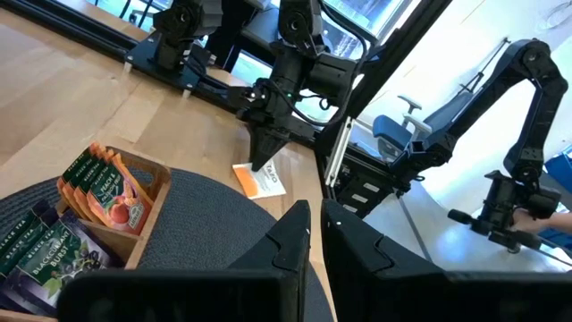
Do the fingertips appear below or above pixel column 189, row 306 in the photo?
Above.
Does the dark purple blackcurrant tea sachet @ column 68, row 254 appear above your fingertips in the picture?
No.
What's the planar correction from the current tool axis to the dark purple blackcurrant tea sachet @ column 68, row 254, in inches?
Left: 7.1 inches, then down: 3.4 inches.
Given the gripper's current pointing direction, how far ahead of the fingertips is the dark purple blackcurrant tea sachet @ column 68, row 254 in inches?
3.4 inches.
